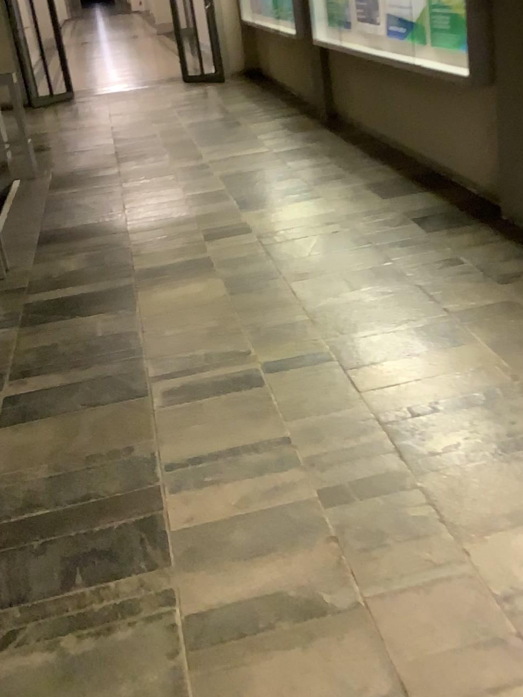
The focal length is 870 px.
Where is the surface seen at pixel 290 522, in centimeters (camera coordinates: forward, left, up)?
(258, -9, -51)

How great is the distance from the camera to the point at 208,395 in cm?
341

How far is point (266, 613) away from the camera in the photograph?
2.24 m

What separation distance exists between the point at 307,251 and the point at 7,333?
64.6 inches

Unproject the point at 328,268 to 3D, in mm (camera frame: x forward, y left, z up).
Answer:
(4543, -349, 423)

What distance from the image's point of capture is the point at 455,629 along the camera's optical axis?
210 centimetres

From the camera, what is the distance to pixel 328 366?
138 inches

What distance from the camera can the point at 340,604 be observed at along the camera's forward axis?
223 cm

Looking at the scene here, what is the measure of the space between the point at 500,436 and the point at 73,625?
1427mm

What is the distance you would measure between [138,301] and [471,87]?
2224 mm

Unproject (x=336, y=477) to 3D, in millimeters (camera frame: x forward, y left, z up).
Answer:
(2764, -236, -405)

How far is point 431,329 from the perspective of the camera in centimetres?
367

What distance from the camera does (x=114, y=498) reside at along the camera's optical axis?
9.32 ft

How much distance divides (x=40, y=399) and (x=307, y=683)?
1931mm

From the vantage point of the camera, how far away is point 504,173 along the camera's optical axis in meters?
4.69

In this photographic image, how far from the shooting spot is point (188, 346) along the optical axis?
3.87 metres
